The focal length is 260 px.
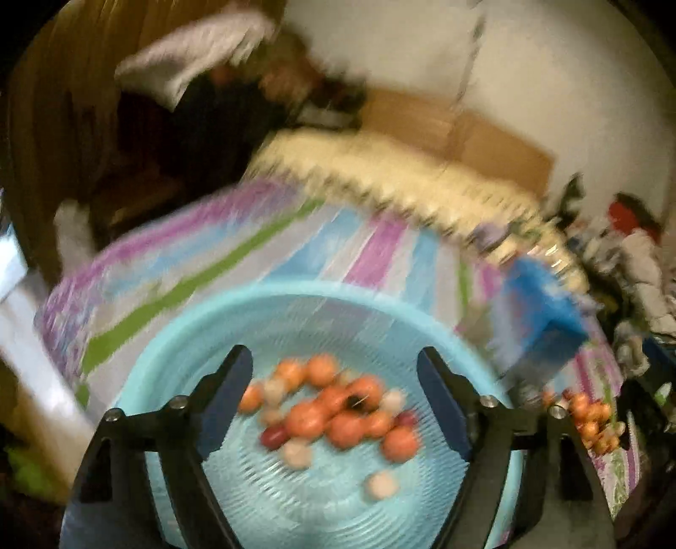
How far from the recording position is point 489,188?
3.880ft

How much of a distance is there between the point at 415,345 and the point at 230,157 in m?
1.15

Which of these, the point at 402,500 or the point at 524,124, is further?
the point at 524,124

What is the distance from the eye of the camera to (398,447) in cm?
22.9

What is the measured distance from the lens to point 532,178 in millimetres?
1321

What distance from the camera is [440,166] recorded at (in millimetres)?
1240

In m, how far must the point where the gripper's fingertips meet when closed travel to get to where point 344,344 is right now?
0.20

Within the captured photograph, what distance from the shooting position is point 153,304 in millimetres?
323

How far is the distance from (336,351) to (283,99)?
1322mm

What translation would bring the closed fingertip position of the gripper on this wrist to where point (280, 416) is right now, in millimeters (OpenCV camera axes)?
(-61, 109, 117)

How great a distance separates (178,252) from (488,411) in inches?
20.72

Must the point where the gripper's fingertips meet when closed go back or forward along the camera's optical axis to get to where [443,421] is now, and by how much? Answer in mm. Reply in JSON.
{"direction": "back", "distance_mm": 49}

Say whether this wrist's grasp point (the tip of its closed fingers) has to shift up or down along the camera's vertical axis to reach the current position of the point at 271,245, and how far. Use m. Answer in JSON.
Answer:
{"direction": "up", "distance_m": 0.108}

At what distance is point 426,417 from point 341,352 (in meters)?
0.14

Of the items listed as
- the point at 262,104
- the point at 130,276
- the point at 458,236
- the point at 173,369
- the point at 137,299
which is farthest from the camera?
the point at 262,104

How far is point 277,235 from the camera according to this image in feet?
1.82

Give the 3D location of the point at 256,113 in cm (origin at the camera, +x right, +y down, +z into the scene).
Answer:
(-38.8, -80.8, 101.6)

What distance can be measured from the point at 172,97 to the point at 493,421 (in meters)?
1.16

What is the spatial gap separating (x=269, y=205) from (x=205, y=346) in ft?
1.70

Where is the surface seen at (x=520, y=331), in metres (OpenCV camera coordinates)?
(0.233, 0.063, 0.266)

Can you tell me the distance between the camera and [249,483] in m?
0.19

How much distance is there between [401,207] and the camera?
0.77 m

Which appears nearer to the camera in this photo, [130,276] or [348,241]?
[130,276]

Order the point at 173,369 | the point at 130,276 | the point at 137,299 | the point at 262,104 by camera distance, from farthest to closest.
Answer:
the point at 262,104
the point at 130,276
the point at 137,299
the point at 173,369

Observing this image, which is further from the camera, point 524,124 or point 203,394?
point 524,124

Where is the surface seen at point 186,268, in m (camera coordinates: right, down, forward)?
(-0.268, -0.023, 0.408)

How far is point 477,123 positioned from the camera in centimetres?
132.6
